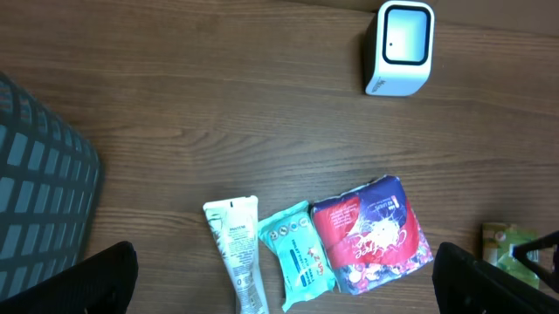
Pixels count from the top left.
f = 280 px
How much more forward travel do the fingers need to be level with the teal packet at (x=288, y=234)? 22.9 centimeters.
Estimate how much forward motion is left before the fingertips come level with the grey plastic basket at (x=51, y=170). 17.4 centimeters.
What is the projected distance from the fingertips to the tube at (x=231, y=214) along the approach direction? 23.3 centimeters.
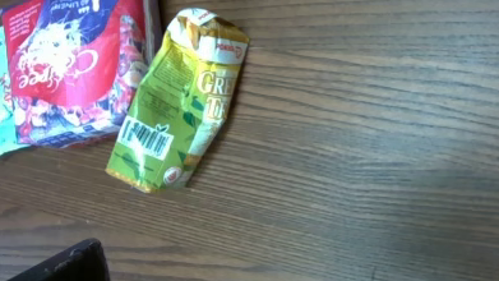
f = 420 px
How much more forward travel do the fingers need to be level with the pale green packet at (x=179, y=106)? 20.3 centimeters.
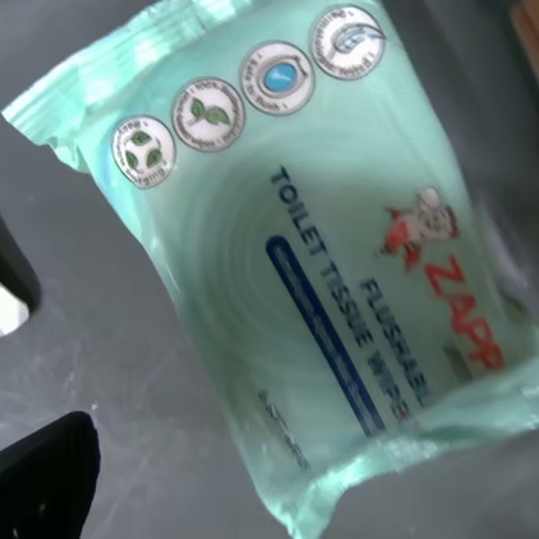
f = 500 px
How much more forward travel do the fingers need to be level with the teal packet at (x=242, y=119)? 3.6 centimeters.
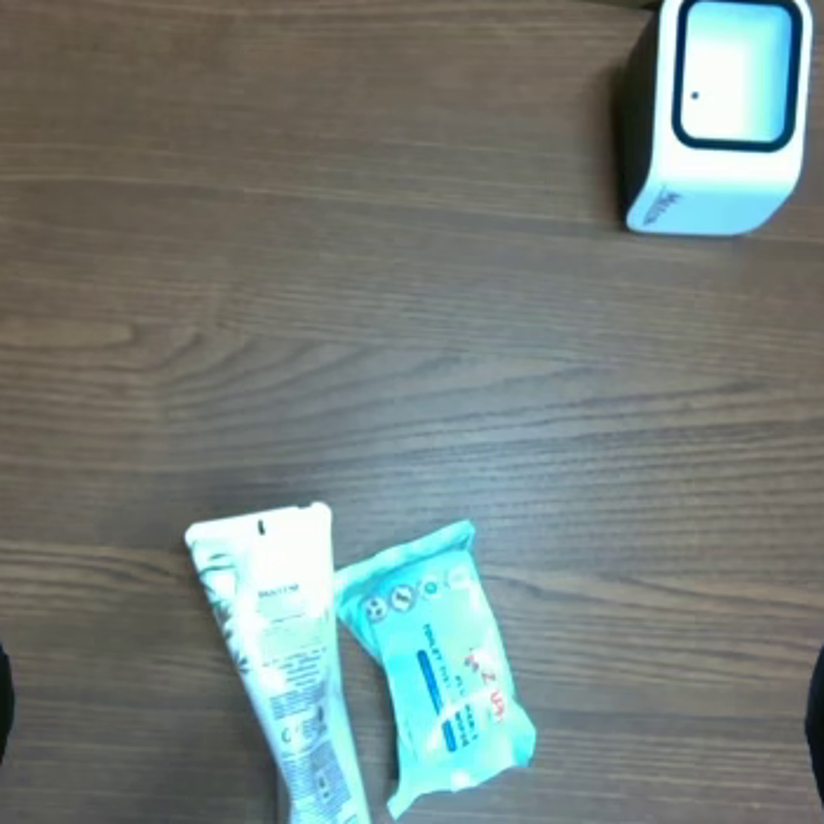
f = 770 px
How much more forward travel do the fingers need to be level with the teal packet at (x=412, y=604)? 23.3 centimeters.
